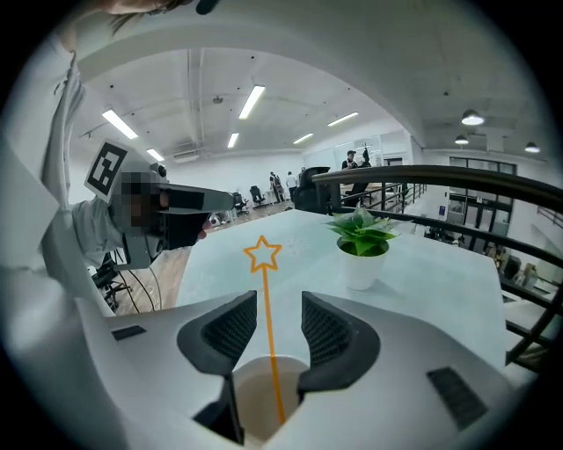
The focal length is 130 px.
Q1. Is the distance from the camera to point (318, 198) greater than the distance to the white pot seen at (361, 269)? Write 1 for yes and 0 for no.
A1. 1

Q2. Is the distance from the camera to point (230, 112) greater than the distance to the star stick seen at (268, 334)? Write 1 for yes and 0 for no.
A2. 1

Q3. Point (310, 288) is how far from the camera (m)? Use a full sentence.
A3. The range from the camera to point (310, 288) is 0.285 meters.

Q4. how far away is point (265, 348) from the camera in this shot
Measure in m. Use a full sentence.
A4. The depth of point (265, 348) is 0.170 meters.

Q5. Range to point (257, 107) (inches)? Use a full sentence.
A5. Point (257, 107) has a depth from the camera of 120.7 inches.

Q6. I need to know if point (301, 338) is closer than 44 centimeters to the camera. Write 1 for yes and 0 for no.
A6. 1

